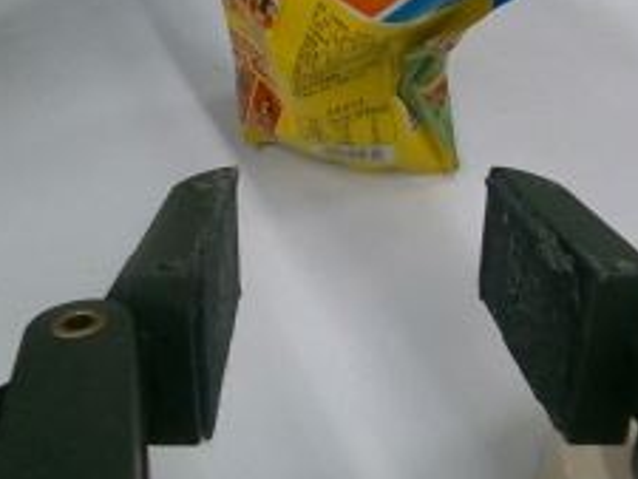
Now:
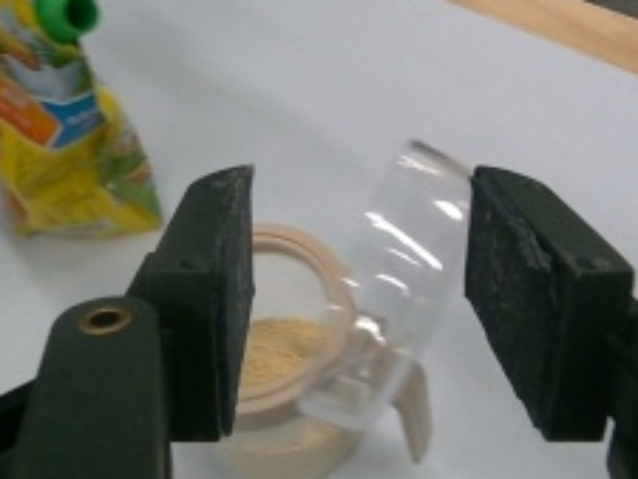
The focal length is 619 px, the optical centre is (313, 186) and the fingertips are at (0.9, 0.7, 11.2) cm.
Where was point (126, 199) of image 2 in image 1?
[422, 123]
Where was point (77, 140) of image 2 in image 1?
[427, 14]
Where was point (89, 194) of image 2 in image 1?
[382, 105]
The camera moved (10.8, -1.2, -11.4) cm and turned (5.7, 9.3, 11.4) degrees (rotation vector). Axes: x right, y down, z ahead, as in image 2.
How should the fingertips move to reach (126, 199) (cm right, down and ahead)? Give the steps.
In image 1: (422, 123)
Lens distortion: small
Without the rotation = (422, 123) rotated by (-5.7, -9.3, -11.4) degrees = (312, 175)
Disparity in x = 312 − 126 = 186 px
Pixels from centre = 312 − 313 = -1 px
Depth = (focal length × move right − pixels from centre × move ahead) ÷ disparity = (619 × 10.8 − (-1) × (-11.4)) ÷ 186 = (6685.2 − 11.4) ÷ 186 = 6673.8 ÷ 186 = 35.9 cm
Right of the camera = (x − centre x) × depth ÷ focal length = (126 − 313) × 35.9 ÷ 619 = -10.8 cm
Down from the camera = (y − centre y) × depth ÷ focal length = (199 − 186) × 35.9 ÷ 619 = 0.8 cm
From the fingertips = (right, down, depth) − fingertips = (-10.8, 0.8, 35.9) − (0.9, 0.7, 11.2) = (-11.7, 0.1, 24.7) cm
Would the fingertips close on that exact spot? no
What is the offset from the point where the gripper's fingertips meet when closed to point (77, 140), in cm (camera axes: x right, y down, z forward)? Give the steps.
In image 1: (427, 14)
Lens distortion: small
Without the rotation = (427, 14) rotated by (-5.7, -9.3, -11.4) degrees = (296, 72)
Disparity in x = 296 − 77 = 219 px
Pixels from centre = 296 − 313 = -17 px
Depth = (focal length × move right − pixels from centre × move ahead) ÷ disparity = (619 × 10.8 − (-17) × (-11.4)) ÷ 219 = (6685.2 − 193.8) ÷ 219 = 6491.4 ÷ 219 = 29.6 cm
Right of the camera = (x − centre x) × depth ÷ focal length = (77 − 313) × 29.6 ÷ 619 = -11.3 cm
Down from the camera = (y − centre y) × depth ÷ focal length = (140 − 186) × 29.6 ÷ 619 = -2.2 cm
From the fingertips = (right, down, depth) − fingertips = (-11.3, -2.2, 29.6) − (0.9, 0.7, 11.2) = (-12.2, -2.9, 18.4) cm
Would the fingertips close on that exact spot? no
